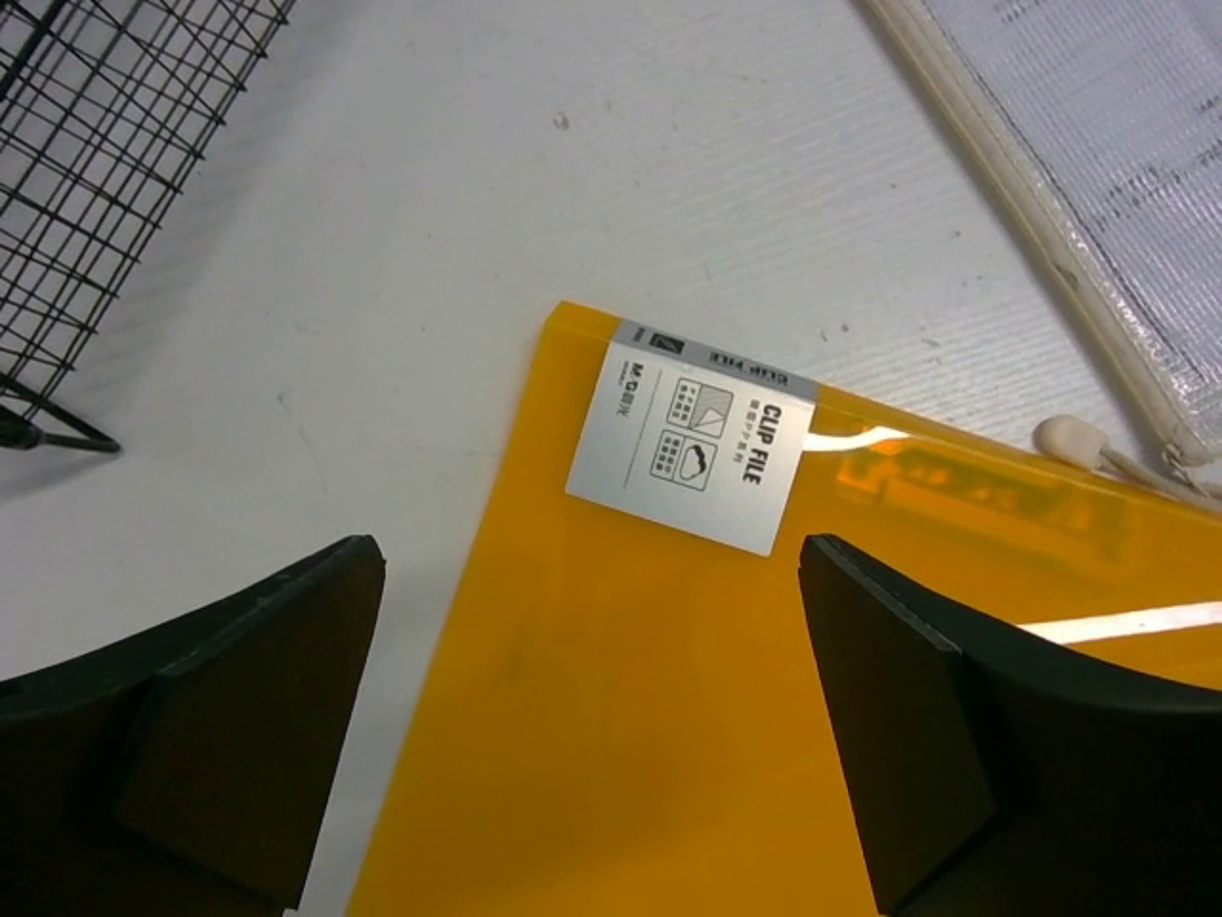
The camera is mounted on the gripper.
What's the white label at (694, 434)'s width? roughly 6.9 centimeters
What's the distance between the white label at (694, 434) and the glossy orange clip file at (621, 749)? Roughly 10.7 centimeters in a straight line.
